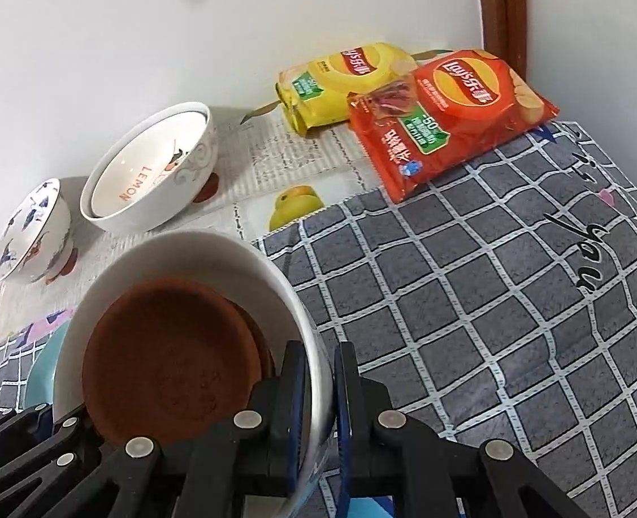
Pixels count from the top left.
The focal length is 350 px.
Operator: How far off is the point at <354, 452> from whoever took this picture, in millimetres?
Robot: approximately 69 mm
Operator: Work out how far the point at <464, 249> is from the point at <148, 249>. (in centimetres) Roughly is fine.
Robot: approximately 19 cm
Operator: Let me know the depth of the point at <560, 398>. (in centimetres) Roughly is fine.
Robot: approximately 15 cm
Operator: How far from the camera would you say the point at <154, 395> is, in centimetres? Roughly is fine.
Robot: approximately 11 cm
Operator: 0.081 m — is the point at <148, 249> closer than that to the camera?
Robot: no
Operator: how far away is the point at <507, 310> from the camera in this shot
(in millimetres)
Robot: approximately 186 mm
